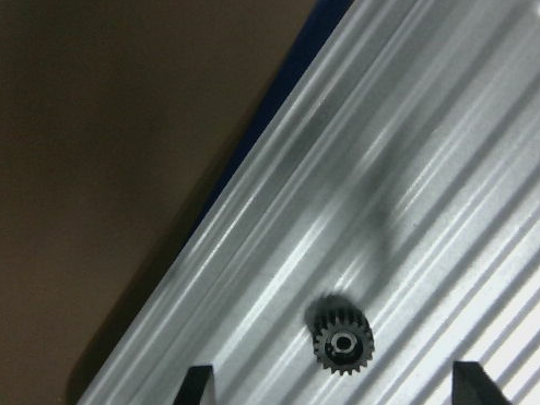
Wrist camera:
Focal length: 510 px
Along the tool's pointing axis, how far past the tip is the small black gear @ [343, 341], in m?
0.022 meters
